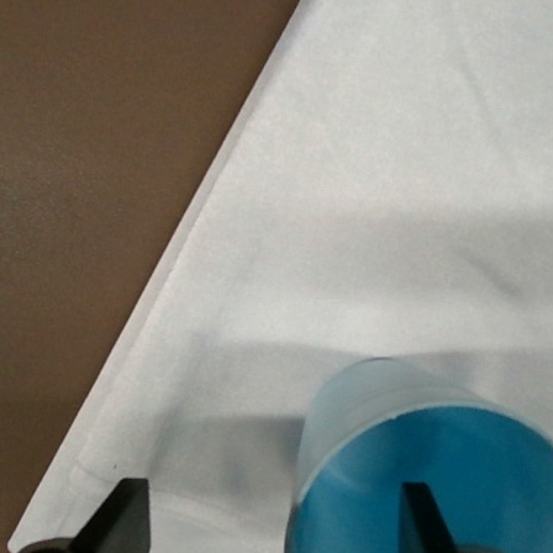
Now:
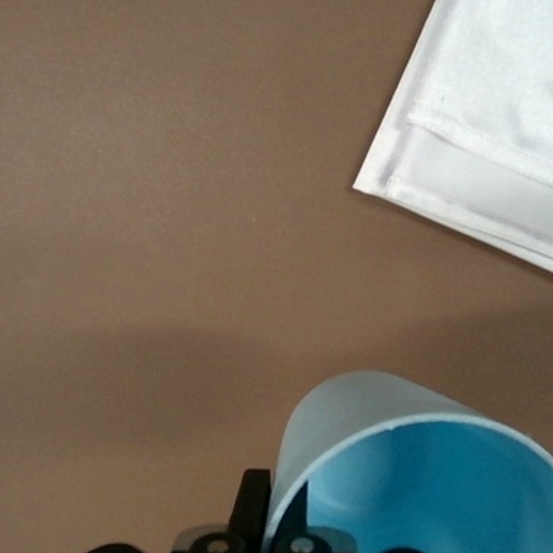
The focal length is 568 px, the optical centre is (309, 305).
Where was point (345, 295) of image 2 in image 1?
out of view
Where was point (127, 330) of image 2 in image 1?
out of view
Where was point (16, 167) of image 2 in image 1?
out of view
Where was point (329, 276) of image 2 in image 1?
out of view
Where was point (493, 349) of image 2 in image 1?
out of view
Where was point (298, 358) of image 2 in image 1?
out of view
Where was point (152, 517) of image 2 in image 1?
out of view
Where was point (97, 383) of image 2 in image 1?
out of view
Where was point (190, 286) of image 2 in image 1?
out of view
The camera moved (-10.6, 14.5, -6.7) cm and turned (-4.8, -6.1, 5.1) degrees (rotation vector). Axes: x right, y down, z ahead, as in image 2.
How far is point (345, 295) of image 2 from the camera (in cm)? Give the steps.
In image 1: out of view, so can't triangulate
Estimated depth ≈ 31.4 cm
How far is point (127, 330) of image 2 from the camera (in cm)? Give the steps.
In image 1: out of view, so can't triangulate
Estimated depth ≈ 32.0 cm
